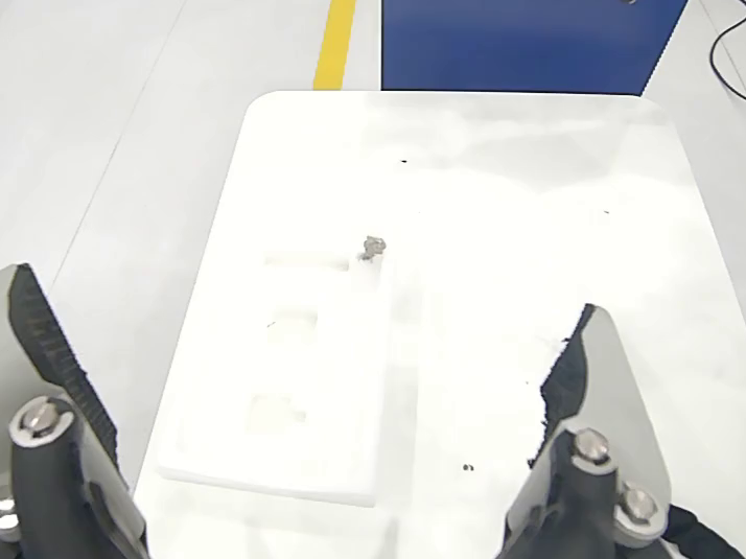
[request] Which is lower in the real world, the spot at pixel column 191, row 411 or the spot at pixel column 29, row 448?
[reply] The spot at pixel column 191, row 411.
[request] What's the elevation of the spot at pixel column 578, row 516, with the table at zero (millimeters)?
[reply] 398 millimeters.
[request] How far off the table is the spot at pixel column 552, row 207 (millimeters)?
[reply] 0 millimeters.
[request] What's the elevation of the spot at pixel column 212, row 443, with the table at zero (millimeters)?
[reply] 33 millimeters.
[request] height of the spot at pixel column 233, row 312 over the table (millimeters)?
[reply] 29 millimeters.
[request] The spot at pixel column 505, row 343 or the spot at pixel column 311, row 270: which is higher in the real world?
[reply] The spot at pixel column 311, row 270.
